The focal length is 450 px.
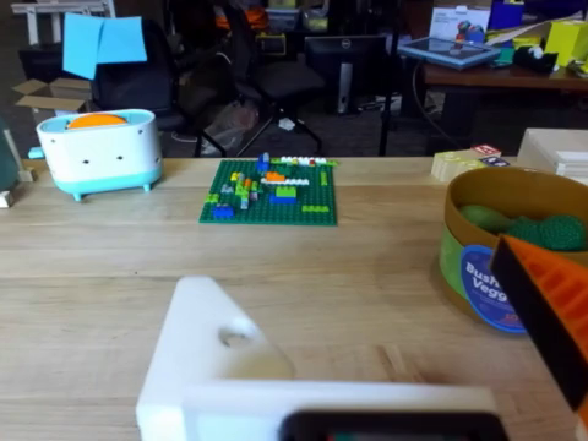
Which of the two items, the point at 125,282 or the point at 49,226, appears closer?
the point at 125,282

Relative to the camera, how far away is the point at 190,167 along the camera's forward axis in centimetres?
64.1

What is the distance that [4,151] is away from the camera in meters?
0.564

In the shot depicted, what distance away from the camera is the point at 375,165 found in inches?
25.74

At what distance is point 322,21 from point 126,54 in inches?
73.04

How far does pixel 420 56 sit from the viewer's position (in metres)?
1.571

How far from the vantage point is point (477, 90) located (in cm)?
154.5

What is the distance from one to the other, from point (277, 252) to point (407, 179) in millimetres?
245

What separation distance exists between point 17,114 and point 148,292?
319.6cm

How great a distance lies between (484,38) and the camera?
1706 millimetres

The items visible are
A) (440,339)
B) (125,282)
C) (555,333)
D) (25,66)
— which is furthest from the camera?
(25,66)

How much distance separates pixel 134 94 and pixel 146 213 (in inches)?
64.11

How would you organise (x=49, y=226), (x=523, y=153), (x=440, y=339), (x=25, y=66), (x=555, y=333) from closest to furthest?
(x=555, y=333)
(x=440, y=339)
(x=49, y=226)
(x=523, y=153)
(x=25, y=66)

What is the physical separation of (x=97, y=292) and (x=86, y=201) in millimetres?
181

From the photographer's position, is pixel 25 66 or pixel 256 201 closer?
pixel 256 201

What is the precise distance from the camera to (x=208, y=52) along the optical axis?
2.840 metres

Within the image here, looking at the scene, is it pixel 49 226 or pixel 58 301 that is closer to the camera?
pixel 58 301

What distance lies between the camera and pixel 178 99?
2176 mm

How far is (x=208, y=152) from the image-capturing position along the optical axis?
271.6 centimetres

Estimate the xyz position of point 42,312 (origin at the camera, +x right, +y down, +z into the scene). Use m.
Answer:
(-0.226, 0.083, 0.398)

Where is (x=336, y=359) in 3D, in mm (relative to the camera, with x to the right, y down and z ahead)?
(34, 113, 361)

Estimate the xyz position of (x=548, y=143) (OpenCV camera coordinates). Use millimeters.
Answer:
(343, -103, 605)

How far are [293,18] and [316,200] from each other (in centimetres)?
304.1
